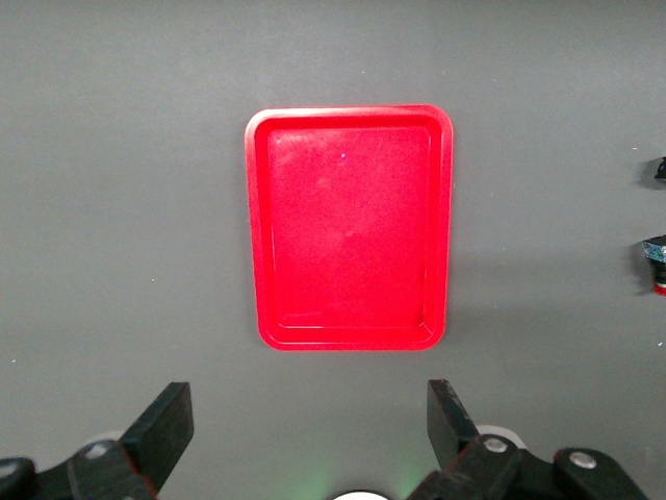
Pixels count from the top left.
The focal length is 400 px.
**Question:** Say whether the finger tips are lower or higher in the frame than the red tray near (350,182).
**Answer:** lower

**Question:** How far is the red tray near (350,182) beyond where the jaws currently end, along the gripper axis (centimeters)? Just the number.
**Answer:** 39.9

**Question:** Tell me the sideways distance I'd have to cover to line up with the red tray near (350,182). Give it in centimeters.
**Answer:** 2.9 to the right

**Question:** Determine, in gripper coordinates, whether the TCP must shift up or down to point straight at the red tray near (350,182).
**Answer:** up

